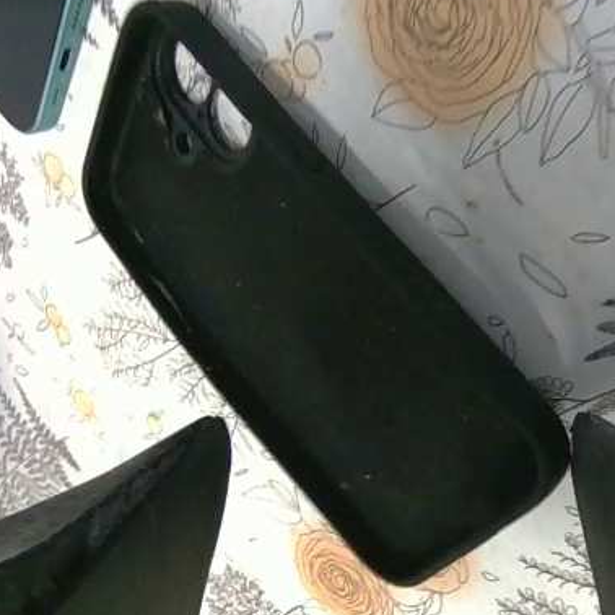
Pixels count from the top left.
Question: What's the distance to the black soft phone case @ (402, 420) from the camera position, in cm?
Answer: 18.3

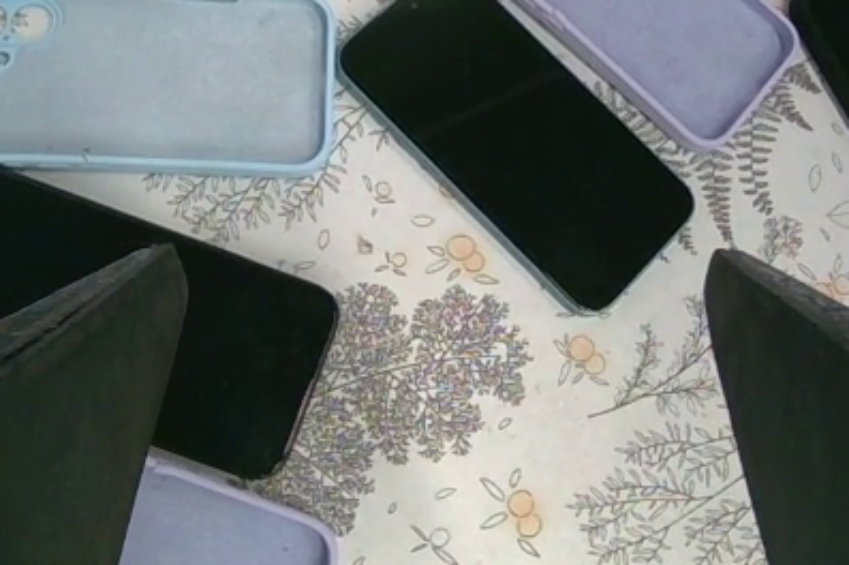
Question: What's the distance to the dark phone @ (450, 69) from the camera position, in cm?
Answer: 37.1

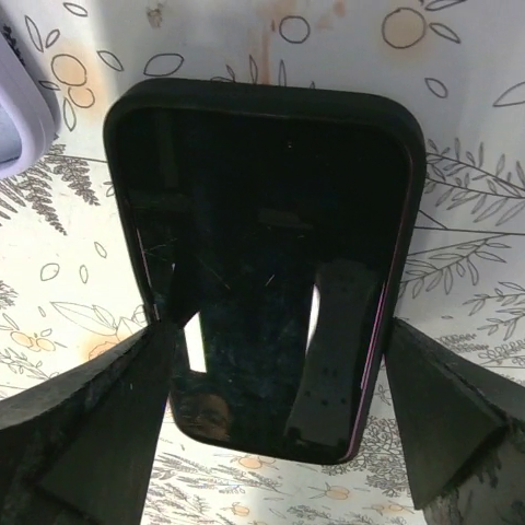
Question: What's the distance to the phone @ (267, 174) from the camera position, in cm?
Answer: 11.3

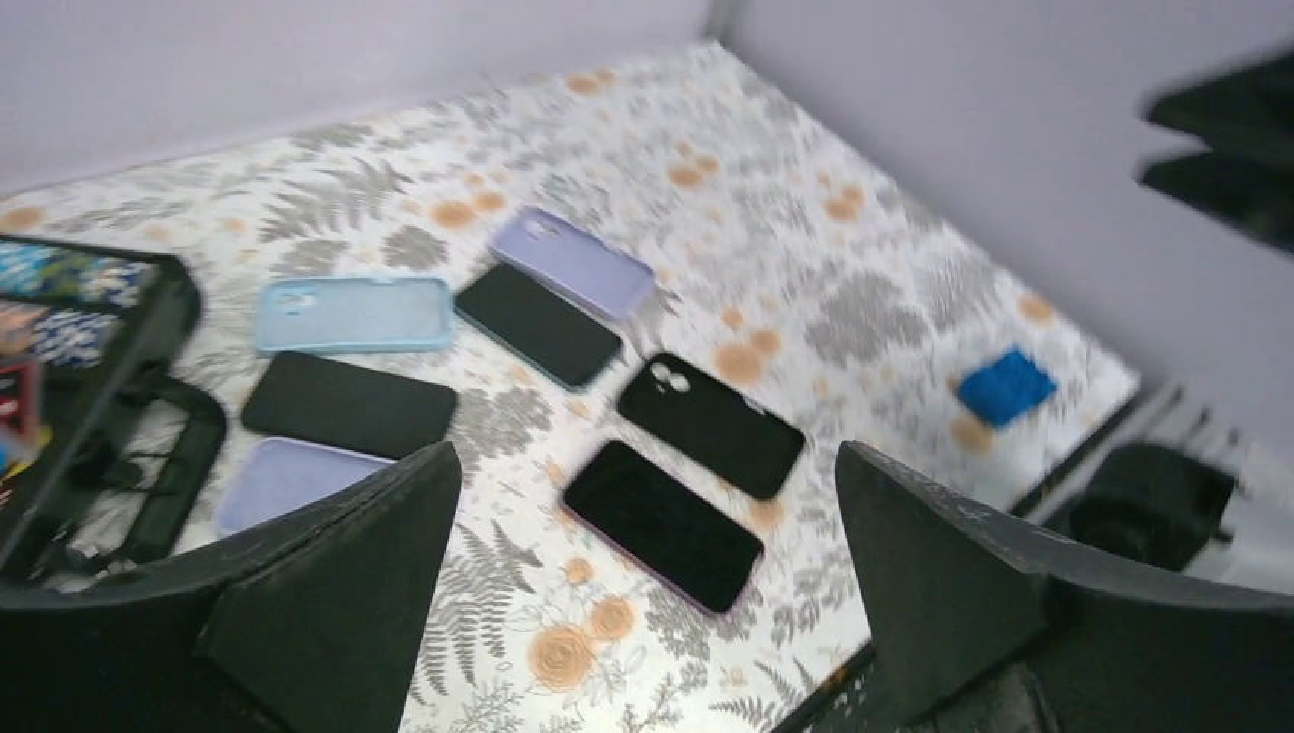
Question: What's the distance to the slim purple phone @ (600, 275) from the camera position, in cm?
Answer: 62.4

